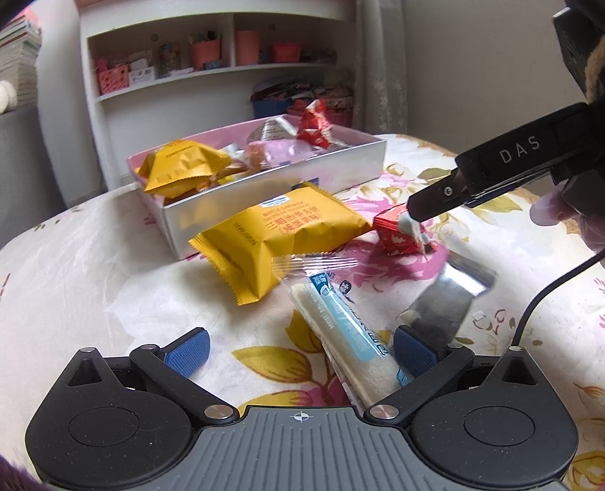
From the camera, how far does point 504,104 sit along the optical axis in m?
0.604

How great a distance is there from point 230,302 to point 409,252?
0.435 ft

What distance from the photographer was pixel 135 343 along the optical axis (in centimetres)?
14.5

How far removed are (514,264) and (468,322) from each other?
99 millimetres

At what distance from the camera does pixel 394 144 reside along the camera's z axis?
0.441 m

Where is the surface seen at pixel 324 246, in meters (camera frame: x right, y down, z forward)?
(0.014, -0.010, 0.185)

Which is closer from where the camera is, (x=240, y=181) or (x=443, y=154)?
(x=240, y=181)

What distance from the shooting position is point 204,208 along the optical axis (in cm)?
19.2

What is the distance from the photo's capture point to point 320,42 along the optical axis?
0.976 meters

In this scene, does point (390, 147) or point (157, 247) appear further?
point (390, 147)

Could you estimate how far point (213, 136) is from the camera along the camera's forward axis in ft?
1.144

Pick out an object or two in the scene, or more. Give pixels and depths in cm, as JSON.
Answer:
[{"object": "red packet", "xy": [396, 233], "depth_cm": 18.4}, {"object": "silver packet", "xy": [450, 298], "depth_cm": 16.9}]

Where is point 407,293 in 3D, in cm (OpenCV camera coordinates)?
(6.8, 2.1, 17.4)

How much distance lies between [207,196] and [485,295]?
8.29 inches

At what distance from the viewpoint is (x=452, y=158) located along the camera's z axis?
1.324 ft

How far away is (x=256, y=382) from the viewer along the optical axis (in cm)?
13.1

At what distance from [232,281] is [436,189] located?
125 mm

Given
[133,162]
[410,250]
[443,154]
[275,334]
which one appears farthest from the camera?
[443,154]
